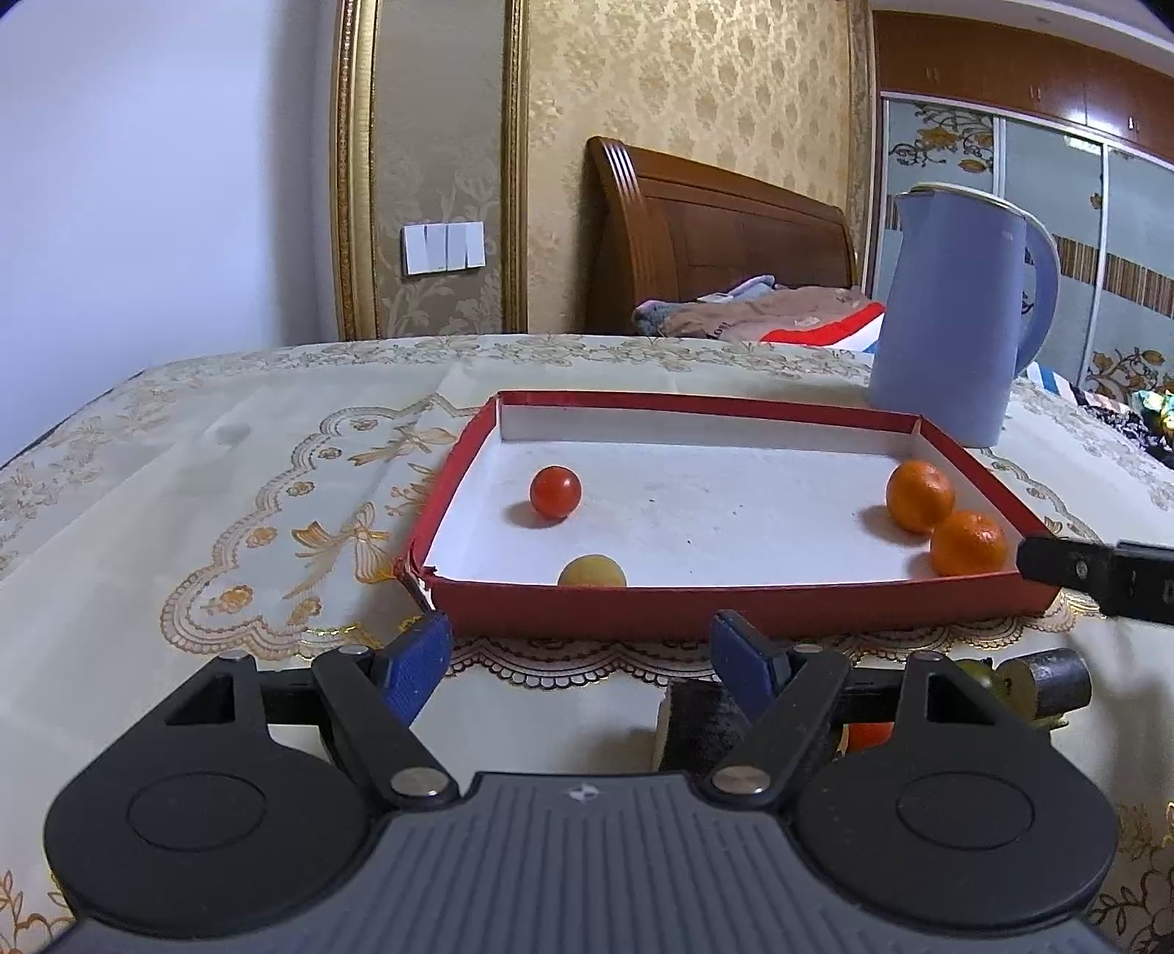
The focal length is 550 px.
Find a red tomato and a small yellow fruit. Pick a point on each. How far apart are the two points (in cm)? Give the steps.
Red tomato: at (556, 492), depth ~ 27.4 cm
Small yellow fruit: at (591, 571), depth ~ 21.0 cm
Offset in the image plane ~ 3.4 cm
Depth offset = 27.4 - 21.0 = 6.4 cm
Distance = sqrt(offset in the image plane**2 + depth offset**2) = sqrt(3.4**2 + 6.4**2) = 7.2 cm
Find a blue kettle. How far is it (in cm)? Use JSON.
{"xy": [960, 316], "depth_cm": 37.6}
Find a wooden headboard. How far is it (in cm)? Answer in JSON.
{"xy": [704, 235], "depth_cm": 138.4}
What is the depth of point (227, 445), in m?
0.358
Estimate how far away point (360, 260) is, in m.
0.795
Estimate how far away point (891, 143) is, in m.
2.657
